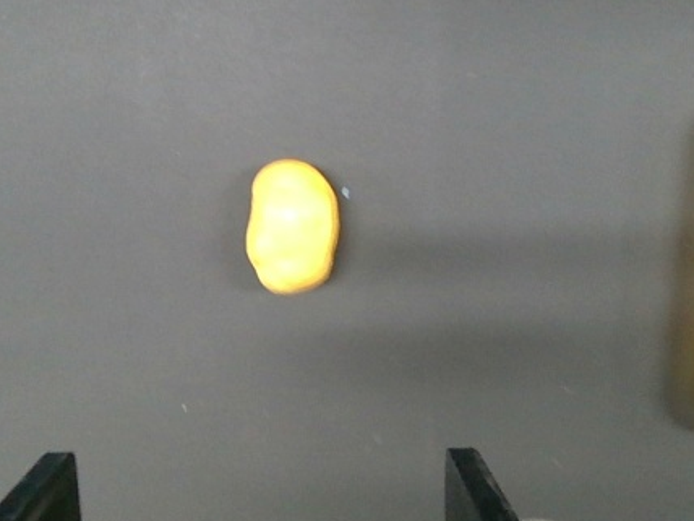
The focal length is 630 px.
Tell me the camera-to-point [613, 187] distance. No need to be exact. The z-distance from the camera to point [613, 187] is 19 inches.
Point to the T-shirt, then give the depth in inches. I'd need a view that shows the T-shirt, and this one doesn't.
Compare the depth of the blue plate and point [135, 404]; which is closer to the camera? I'd need a view that shows the blue plate, and this one doesn't.
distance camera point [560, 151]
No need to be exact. From the viewpoint of this photo, point [560, 151] is 18 inches away.
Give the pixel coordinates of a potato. [294, 229]
